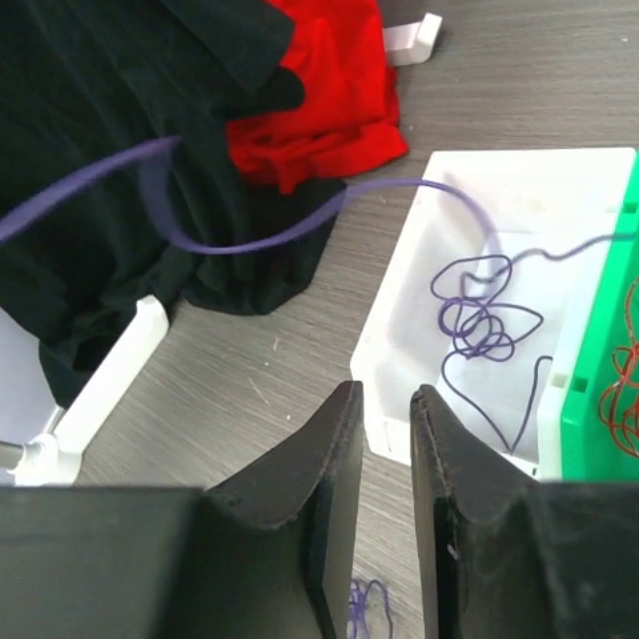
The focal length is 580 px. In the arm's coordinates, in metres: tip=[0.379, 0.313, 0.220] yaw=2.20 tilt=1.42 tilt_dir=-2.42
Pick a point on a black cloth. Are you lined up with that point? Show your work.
Black cloth: pixel (4, 89)
Where the gripper would land, going straight down: (575, 524)
Gap right in the image ≈ -0.280 m
Gap up in the image ≈ 0.268 m
Image right, in the arm's axes = (cos(yaw), sin(yaw)) = (cos(2.20), sin(2.20)) = (-0.589, 0.808)
Image up, in the arm's axes = (-sin(yaw), cos(yaw)) = (-0.808, -0.589)
Move = gap right × image right + gap up × image up = -0.280 × (-0.589, 0.808) + 0.268 × (-0.808, -0.589) = (-0.052, -0.384) m
Target = tip + move = (0.379, 0.313) + (-0.052, -0.384) = (0.327, -0.071) m
Distance to move = √((-0.052)² + (-0.384)²) = 0.388 m
Lined up (within 0.02 m)? 0.388 ≥ 0.02, so no
